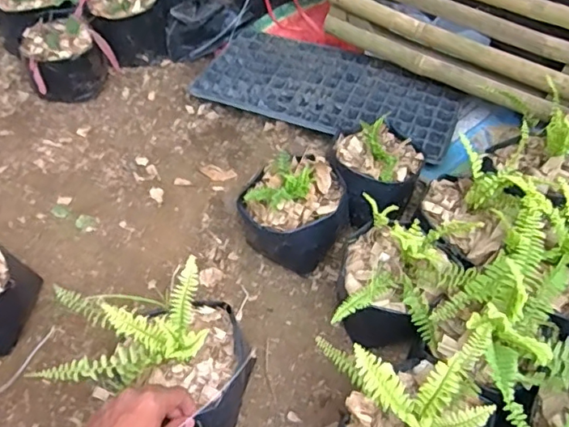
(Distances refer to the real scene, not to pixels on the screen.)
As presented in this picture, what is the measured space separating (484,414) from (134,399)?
34.1cm

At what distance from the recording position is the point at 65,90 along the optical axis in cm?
110.8

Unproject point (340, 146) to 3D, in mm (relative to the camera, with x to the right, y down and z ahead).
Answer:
(92, -110, 886)

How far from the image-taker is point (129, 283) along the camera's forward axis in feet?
2.777

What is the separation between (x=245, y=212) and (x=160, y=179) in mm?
242

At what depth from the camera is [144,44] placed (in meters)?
1.202

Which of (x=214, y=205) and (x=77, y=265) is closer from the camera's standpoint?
(x=77, y=265)

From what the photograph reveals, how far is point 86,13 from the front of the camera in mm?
1153

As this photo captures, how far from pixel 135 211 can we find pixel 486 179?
22.84 inches

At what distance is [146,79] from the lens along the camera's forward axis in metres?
1.213

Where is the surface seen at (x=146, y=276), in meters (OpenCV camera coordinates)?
(-0.219, 0.101, 0.855)

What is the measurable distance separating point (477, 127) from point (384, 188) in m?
0.376

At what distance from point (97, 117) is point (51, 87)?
10.3 cm

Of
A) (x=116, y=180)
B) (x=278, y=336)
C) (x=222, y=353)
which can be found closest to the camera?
(x=222, y=353)

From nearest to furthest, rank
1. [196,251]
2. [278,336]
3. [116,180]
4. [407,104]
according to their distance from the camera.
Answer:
[278,336], [196,251], [116,180], [407,104]

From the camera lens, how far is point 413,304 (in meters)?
0.676

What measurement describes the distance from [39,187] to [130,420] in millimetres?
600

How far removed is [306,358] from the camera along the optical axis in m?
0.776

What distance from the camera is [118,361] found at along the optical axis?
24.21 inches

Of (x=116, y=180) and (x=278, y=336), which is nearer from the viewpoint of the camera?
(x=278, y=336)

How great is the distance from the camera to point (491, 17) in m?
0.960

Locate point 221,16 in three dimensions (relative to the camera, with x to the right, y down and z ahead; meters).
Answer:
(-0.147, -0.459, 1.258)

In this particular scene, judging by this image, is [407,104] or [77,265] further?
[407,104]
